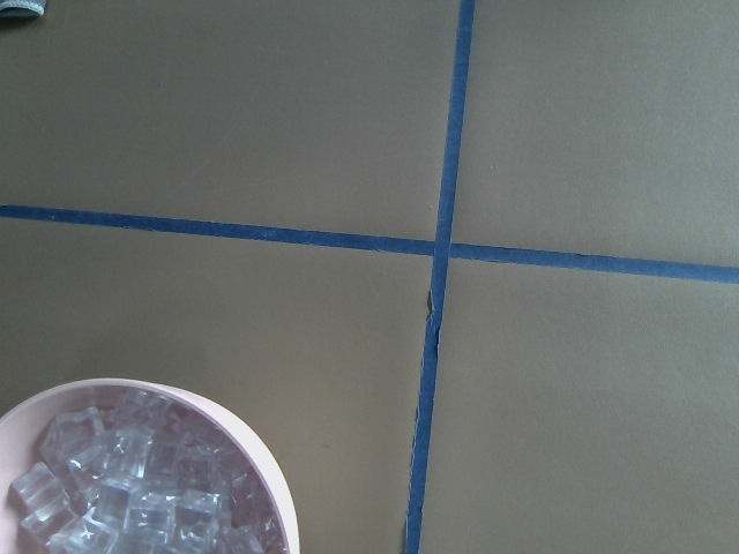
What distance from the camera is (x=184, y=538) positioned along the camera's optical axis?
0.30m

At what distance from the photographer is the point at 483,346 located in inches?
13.93

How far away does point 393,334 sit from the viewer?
362 millimetres

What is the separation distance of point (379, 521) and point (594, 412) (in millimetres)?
157

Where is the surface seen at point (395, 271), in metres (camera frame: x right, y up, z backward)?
(0.017, 0.002, -0.365)

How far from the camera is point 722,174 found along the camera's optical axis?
0.34 meters

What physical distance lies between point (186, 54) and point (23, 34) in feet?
0.46

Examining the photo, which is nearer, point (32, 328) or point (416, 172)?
point (416, 172)

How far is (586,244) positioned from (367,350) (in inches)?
6.32

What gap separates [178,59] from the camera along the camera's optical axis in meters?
0.40

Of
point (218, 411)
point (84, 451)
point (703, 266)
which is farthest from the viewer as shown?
point (703, 266)

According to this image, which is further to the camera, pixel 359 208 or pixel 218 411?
pixel 359 208

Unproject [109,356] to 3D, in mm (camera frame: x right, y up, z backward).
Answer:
(-190, -59, -388)

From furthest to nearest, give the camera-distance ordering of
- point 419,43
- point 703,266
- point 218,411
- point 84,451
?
point 419,43
point 703,266
point 84,451
point 218,411

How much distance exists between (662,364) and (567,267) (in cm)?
8.4

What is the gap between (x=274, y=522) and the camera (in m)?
0.31

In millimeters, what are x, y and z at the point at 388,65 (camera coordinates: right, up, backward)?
(12, 148, -376)

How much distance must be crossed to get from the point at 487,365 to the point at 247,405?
6.57 inches

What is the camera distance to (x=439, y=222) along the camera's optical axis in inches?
14.31

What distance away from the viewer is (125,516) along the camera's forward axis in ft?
1.01

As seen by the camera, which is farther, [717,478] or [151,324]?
[151,324]

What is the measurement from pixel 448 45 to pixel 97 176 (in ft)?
0.90

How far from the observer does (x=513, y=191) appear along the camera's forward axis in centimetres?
35.8
